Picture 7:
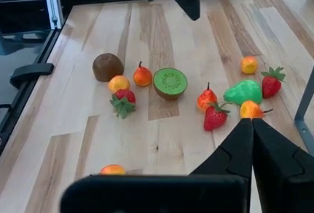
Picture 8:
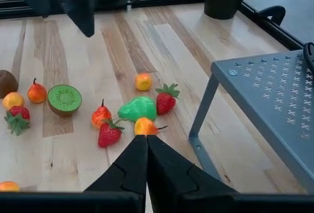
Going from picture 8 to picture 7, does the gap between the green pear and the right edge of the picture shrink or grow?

shrink

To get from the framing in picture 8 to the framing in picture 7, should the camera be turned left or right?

left

